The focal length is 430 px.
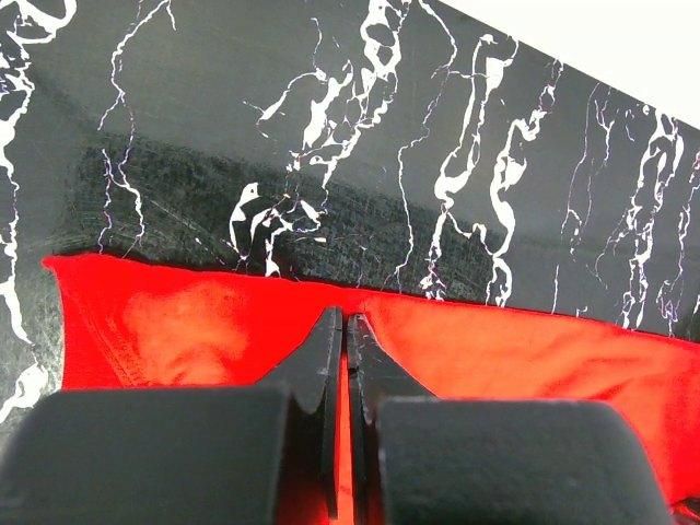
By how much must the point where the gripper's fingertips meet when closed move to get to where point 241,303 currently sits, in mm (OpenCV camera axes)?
(-53, -1, 63)

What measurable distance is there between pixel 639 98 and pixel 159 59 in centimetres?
31.5

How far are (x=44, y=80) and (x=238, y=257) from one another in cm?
11.3

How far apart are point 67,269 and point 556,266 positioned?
11.33 inches

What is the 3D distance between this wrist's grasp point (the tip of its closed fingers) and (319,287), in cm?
8.1

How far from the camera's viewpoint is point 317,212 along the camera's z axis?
0.757 feet

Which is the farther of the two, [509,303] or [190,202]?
[509,303]

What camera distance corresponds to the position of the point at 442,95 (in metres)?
0.248

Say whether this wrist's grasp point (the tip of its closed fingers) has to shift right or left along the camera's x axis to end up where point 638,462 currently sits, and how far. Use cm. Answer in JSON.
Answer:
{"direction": "right", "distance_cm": 2.3}

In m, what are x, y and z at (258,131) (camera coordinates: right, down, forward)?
(-0.047, -0.068, 0.215)

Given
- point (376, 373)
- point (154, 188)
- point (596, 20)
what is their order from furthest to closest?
point (596, 20)
point (154, 188)
point (376, 373)

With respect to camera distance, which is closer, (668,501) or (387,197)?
(668,501)

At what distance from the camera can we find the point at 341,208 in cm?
23.5

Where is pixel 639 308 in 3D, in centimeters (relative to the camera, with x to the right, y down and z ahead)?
(22.3, 3.3, 32.8)

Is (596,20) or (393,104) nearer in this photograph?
(393,104)

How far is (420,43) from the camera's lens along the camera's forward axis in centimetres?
24.0

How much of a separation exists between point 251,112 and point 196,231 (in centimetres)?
6.6

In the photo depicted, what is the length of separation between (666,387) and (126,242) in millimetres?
406

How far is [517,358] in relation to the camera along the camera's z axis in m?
0.286

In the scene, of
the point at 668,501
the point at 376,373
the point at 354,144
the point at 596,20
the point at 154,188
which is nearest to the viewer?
the point at 668,501

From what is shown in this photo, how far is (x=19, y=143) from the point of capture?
7.14 inches

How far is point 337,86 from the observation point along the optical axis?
8.91 inches

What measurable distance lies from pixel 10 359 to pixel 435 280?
0.220 m

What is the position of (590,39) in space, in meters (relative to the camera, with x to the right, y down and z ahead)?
(0.157, -0.150, 0.278)

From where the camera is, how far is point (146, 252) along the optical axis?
20.4 cm

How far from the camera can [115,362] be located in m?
0.196

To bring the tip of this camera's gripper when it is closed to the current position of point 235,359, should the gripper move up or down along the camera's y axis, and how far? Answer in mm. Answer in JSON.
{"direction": "down", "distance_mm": 28}
